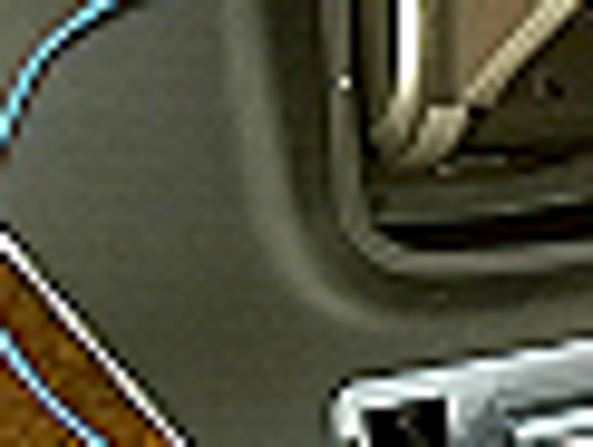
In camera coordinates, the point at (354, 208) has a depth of 37.2 cm.
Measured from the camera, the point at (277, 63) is 38.0 cm away.
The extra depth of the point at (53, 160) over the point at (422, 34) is 5.7 cm.
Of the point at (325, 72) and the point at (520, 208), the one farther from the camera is the point at (520, 208).
